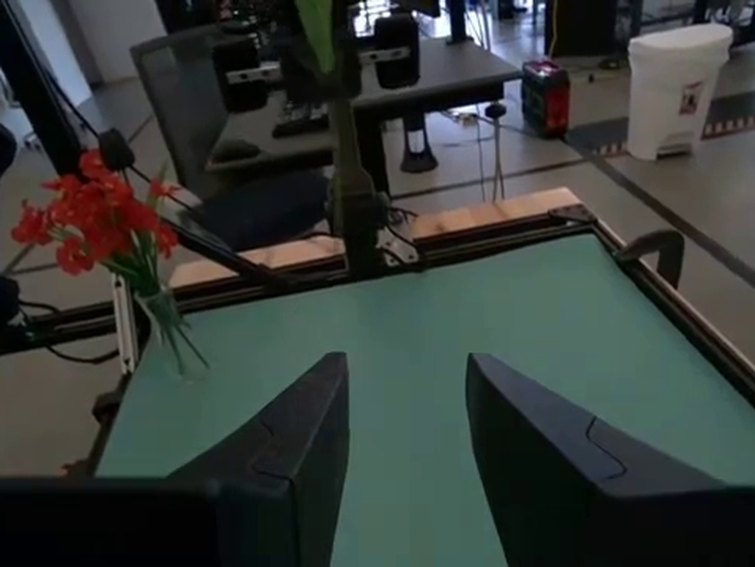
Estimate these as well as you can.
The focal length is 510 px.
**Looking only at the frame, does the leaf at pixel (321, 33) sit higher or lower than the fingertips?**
higher

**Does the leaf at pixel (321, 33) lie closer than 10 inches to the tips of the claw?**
no

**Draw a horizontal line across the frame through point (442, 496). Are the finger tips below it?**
no

